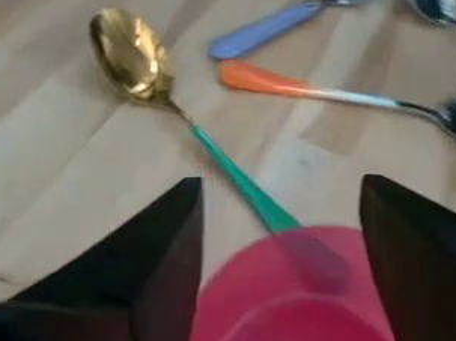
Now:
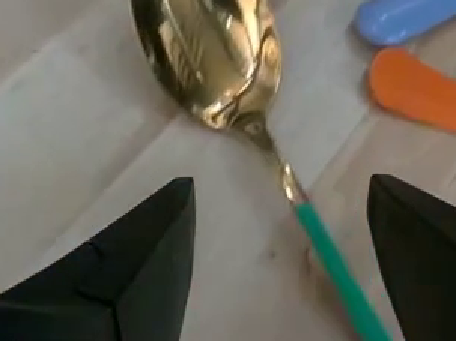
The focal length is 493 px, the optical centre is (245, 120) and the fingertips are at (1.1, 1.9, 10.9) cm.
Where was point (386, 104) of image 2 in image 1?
[231, 84]
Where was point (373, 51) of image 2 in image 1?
[222, 62]
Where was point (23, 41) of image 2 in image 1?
[33, 80]
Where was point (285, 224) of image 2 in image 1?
[189, 141]
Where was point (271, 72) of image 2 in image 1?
[168, 70]
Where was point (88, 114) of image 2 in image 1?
[76, 107]
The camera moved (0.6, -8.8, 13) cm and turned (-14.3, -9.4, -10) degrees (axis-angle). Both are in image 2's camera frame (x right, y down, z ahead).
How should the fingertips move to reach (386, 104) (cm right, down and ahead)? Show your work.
Match in image 1: (231, 84)
Lens distortion: small
Corrected for the turn = (231, 84) rotated by (14.3, 9.4, 10) degrees = (332, -40)
Shift in y = -40 - 104 = -144 px
Pixels from centre = -40 - 120 = -160 px
Depth = (focal length · move down - pixels from centre · move ahead) / shift = (493 · (-8.8) - (-160) · 13) / (-144) = (-4338.4 - (-2080)) / (-144) = -2258.4 / (-144) = 15.7 cm
Right of the camera = (x - centre x) · depth / focal length = (386 - 245) · 15.7 / 493 = 4.5 cm
Down from the camera = (y - centre y) · depth / focal length = (104 - 120) · 15.7 / 493 = -0.5 cm
Offset = (right, down, depth) - fingertips = (4.5, -0.5, 15.7) - (1.1, 1.9, 10.9) = (3.4, -2.4, 4.8) cm
Would closing now pinch that exact spot? no
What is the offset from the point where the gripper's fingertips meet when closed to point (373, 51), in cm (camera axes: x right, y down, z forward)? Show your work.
Match in image 1: (222, 62)
Lens distortion: small
Corrected for the turn = (222, 62) rotated by (14.3, 9.4, 10) degrees = (327, -66)
Shift in y = -66 - 51 = -117 px
Pixels from centre = -66 - 120 = -186 px
Depth = (focal length · move down - pixels from centre · move ahead) / shift = (493 · (-8.8) - (-186) · 13) / (-117) = (-4338.4 - (-2418)) / (-117) = -1920.4 / (-117) = 16.4 cm
Right of the camera = (x - centre x) · depth / focal length = (373 - 245) · 16.4 / 493 = 4.3 cm
Down from the camera = (y - centre y) · depth / focal length = (51 - 120) · 16.4 / 493 = -2.3 cm
Offset = (right, down, depth) - fingertips = (4.3, -2.3, 16.4) - (1.1, 1.9, 10.9) = (3.2, -4.2, 5.5) cm
Would closing now pinch that exact spot? no
